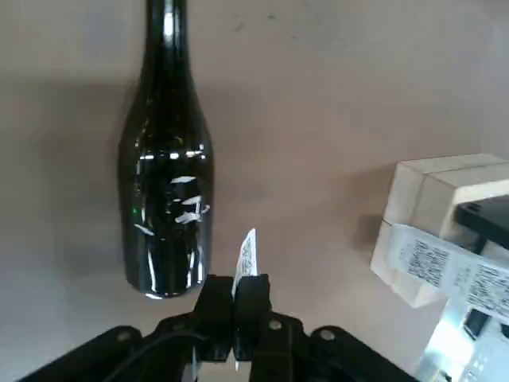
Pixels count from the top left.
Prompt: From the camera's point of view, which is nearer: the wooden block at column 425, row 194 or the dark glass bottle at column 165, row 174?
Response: Should be the dark glass bottle.

